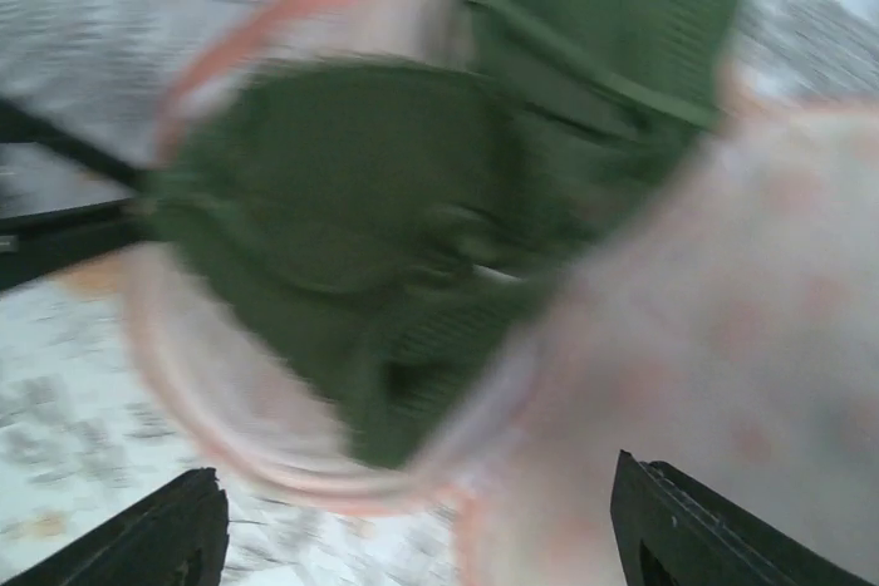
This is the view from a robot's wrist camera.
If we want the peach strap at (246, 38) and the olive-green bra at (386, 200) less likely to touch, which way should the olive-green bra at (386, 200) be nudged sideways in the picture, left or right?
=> right
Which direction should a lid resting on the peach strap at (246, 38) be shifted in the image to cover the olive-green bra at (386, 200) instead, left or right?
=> right
